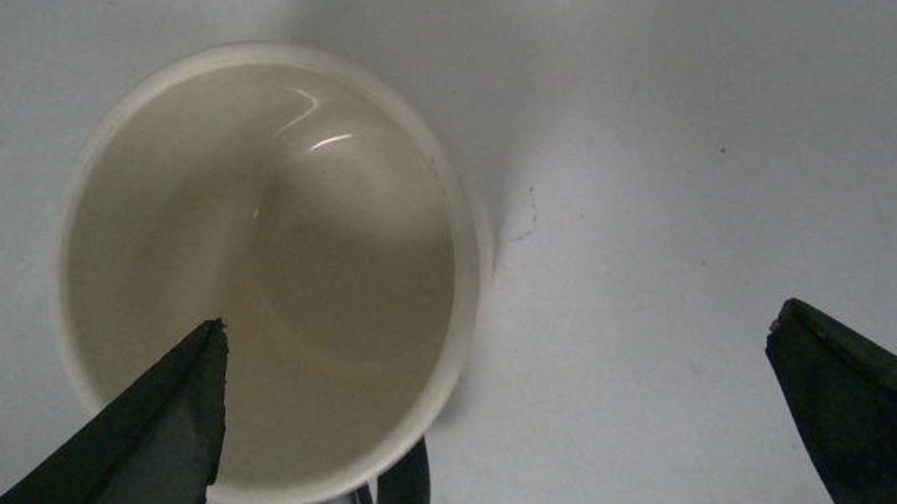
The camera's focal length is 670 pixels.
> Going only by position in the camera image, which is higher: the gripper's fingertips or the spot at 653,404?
In the camera image, the gripper's fingertips appear higher than the spot at 653,404.
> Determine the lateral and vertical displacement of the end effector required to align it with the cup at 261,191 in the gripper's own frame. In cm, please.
You'd move 6 centimetres left and 5 centimetres down.
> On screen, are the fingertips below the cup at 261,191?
Yes.
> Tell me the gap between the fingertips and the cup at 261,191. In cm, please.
About 14 centimetres straight-line.
